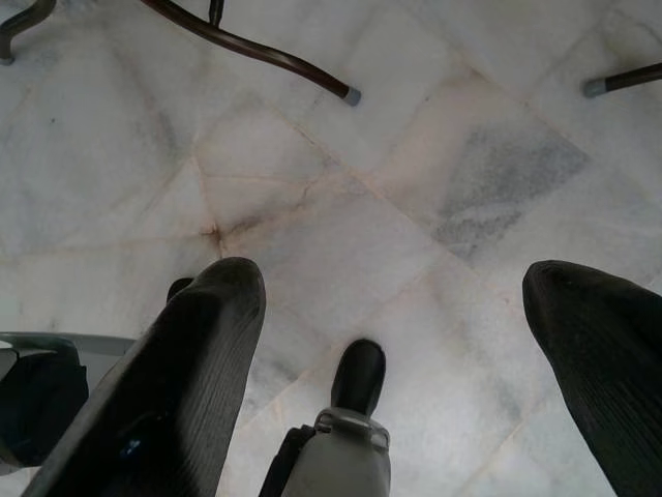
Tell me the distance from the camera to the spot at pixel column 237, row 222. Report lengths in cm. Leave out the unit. 69.7
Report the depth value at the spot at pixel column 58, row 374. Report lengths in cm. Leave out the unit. 34.2
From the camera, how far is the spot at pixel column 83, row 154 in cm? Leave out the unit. 74.0
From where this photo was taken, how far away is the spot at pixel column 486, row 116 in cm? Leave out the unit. 66.9
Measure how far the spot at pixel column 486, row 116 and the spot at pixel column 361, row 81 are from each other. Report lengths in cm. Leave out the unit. 21.2
